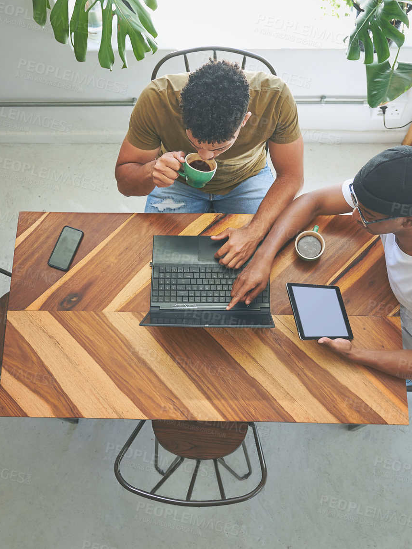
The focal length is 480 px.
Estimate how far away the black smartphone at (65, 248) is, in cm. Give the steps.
Edge pixels: (74, 228), (57, 268)
True span across the view: about 15.1 cm
Span in the image = sqrt((74 - 57)^2 + (268 - 228)^2) = 43 px
Distance = focal length * true span / span in the image = 480 * 15.1 / 43 = 168.6 cm
